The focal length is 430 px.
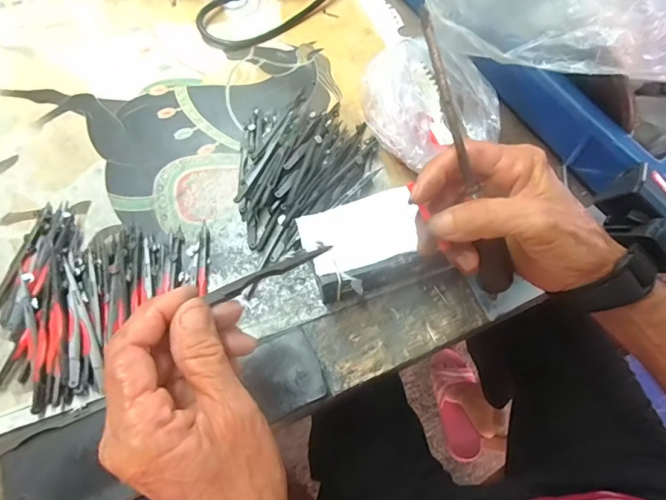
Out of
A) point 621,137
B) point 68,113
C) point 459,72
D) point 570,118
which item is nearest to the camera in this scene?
point 621,137

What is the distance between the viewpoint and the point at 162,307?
196 mm

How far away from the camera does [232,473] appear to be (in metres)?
0.18

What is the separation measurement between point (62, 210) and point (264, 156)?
0.18m

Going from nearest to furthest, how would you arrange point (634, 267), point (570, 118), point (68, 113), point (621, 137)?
point (634, 267) → point (621, 137) → point (570, 118) → point (68, 113)

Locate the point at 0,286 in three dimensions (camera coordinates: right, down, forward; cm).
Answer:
(-26.5, 2.9, 36.9)

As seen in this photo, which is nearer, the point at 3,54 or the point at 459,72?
the point at 459,72

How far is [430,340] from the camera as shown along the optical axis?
1.134 feet

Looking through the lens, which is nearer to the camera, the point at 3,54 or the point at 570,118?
the point at 570,118

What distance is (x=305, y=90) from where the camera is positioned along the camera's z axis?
1.472 feet

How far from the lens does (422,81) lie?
1.368ft

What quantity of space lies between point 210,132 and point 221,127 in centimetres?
1.3

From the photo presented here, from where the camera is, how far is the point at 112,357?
7.11 inches

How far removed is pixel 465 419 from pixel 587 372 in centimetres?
45.7

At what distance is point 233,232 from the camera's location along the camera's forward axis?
15.30 inches

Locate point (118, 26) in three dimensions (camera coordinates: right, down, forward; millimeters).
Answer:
(-234, -246, 489)

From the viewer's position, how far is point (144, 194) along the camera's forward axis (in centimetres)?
41.0

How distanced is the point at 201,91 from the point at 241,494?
0.39 m

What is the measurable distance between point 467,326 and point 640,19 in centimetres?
25.4

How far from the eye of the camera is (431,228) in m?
0.24

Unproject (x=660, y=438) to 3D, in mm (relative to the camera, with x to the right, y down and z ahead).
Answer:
(315, 181, 394)

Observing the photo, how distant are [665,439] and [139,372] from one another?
0.47 meters

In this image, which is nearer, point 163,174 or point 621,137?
point 621,137
